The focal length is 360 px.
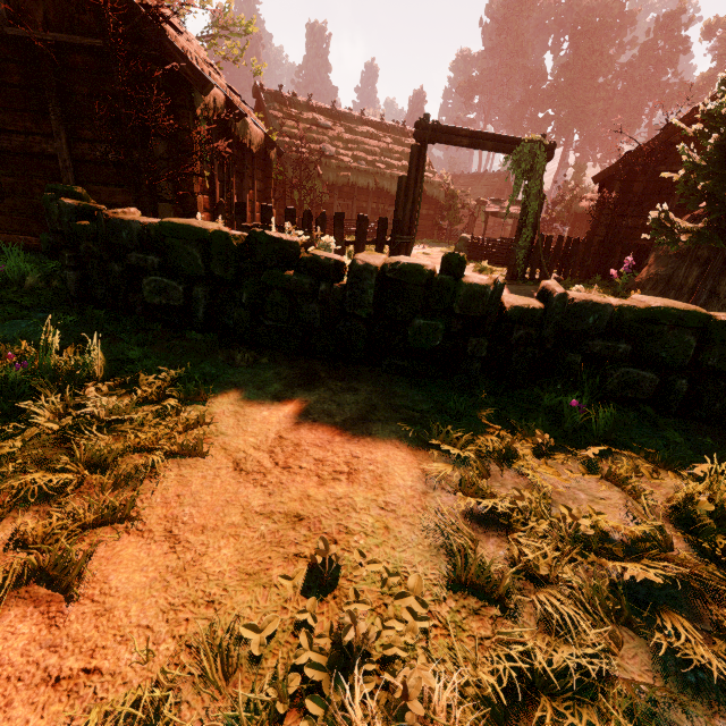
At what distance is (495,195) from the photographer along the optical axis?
145 feet

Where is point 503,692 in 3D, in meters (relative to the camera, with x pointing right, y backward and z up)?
(0.47, -1.23, -1.11)

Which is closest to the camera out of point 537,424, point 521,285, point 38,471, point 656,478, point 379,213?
point 38,471

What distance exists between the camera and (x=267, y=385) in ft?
9.90

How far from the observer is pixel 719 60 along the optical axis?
48562 millimetres

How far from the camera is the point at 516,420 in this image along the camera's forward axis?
2828mm

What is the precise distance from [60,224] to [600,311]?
18.1 feet

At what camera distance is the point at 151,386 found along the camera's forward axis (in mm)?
2637

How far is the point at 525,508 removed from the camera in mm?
1949

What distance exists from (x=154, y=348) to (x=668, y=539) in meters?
4.03

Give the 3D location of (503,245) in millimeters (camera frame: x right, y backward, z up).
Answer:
(5644, -14625, 4730)

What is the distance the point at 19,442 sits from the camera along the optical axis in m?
2.14

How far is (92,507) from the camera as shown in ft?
5.76

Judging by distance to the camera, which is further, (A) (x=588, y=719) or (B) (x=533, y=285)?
(B) (x=533, y=285)

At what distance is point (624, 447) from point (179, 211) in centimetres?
817

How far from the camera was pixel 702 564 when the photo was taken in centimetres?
173

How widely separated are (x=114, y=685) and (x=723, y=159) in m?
10.7

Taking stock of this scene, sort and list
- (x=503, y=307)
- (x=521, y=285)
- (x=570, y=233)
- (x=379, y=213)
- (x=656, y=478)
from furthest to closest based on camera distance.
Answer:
(x=570, y=233) → (x=379, y=213) → (x=521, y=285) → (x=503, y=307) → (x=656, y=478)

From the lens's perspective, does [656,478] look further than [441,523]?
Yes

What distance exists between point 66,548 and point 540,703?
6.27ft

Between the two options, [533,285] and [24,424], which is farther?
[533,285]

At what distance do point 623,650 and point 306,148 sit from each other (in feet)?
81.4

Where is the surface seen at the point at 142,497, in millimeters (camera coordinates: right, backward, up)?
(-1150, -1892, -700)
